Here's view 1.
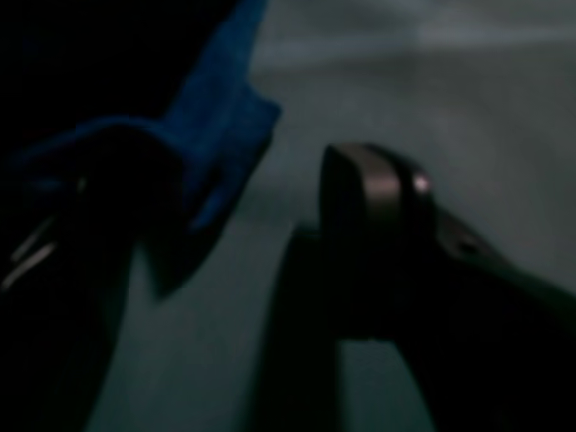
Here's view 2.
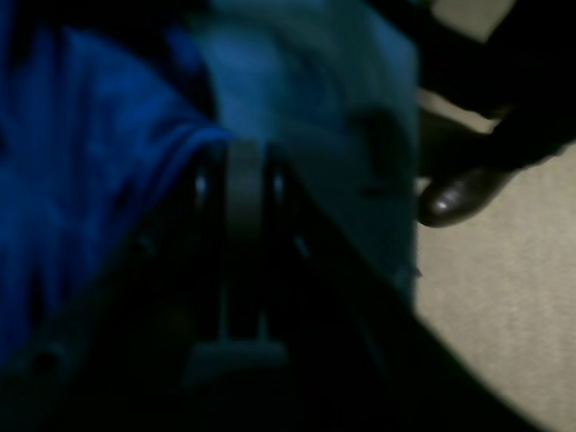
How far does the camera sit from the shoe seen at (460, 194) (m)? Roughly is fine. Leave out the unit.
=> 0.93
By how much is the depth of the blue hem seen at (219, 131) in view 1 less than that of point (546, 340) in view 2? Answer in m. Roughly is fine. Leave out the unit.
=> 0.81
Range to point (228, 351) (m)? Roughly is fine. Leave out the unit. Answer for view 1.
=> 0.11
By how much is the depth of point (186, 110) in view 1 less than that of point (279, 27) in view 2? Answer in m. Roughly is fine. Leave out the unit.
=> 0.10
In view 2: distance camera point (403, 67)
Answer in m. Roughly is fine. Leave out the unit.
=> 0.21
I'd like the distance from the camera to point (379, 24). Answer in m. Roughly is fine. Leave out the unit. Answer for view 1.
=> 0.13
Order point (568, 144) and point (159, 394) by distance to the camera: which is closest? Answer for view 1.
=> point (159, 394)
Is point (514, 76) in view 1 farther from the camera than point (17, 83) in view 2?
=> no
